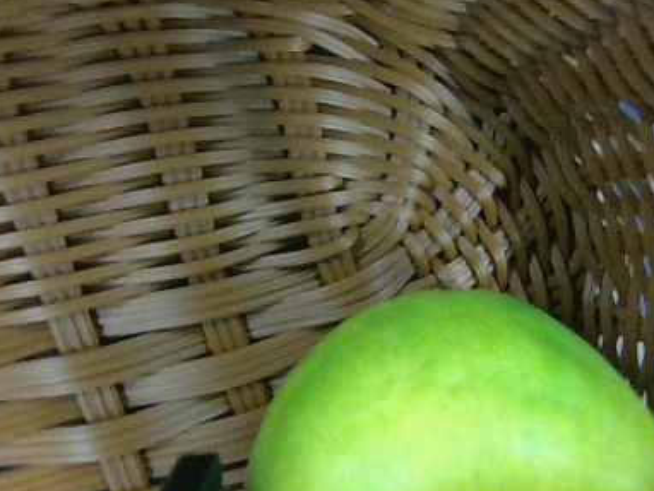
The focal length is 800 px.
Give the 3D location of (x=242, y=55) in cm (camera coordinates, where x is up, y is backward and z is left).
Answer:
(4.2, -17.6, 1.9)

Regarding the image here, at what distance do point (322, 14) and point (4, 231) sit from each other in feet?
0.27

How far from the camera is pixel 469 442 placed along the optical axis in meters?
0.13

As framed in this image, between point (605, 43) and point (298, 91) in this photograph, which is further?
point (298, 91)

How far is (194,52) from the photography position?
0.17 meters

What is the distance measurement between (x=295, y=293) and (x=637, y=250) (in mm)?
81

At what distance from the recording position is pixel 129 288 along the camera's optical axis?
0.18 m

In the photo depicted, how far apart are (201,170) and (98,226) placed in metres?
0.03

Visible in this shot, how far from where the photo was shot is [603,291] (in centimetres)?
19.3

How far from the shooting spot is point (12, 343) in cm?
18.4

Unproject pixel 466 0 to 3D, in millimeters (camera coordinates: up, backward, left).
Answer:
(50, -159, -29)

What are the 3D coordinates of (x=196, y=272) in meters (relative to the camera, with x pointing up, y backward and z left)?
(-0.006, -0.184, 0.029)

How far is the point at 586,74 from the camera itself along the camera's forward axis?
0.16m

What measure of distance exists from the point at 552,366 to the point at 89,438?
0.11 m

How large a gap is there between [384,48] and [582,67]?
0.05 meters

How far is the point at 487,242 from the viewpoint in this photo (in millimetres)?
193

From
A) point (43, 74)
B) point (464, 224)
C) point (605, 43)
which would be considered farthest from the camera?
point (464, 224)

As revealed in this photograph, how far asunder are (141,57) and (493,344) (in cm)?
9.5

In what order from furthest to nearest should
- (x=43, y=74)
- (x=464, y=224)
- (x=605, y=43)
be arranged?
(x=464, y=224)
(x=43, y=74)
(x=605, y=43)

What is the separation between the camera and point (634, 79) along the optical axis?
15.1 cm

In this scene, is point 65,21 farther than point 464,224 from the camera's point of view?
No

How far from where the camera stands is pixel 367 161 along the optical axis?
0.603 feet
